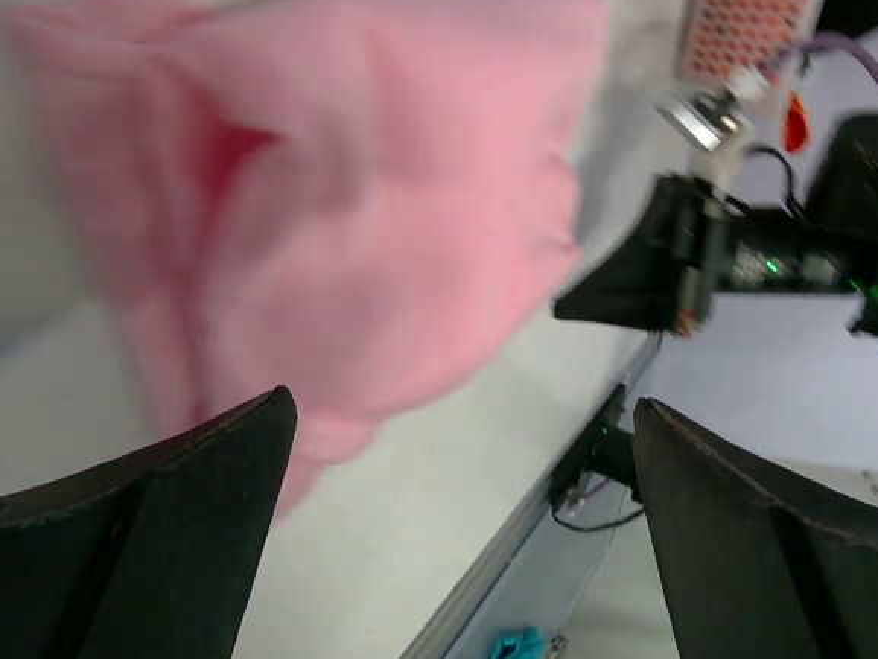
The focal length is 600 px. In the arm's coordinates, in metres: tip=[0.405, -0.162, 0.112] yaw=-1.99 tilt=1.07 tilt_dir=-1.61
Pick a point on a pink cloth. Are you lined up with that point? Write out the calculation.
Pink cloth: at (323, 181)
Where the gripper would land if lowered vertically: (256, 327)
Gap right in the picture ≈ 0.025 m
Gap up in the picture ≈ 0.041 m
Picture right, in the arm's axes = (cos(yaw), sin(yaw)) = (cos(-1.99), sin(-1.99)) = (-0.407, -0.913)
Picture up, in the arm's axes = (-sin(yaw), cos(yaw)) = (0.913, -0.407)
Move = gap right * picture right + gap up * picture up = 0.025 * (-0.407, -0.913) + 0.041 * (0.913, -0.407) = (0.027, -0.040) m
Goal = tip + move = (0.405, -0.162) + (0.027, -0.040) = (0.432, -0.202) m
Distance to move = sqrt(0.027^2 + (-0.040)^2) = 0.048 m
Lined up (within 0.02 m)? 0.048 >= 0.02, so no
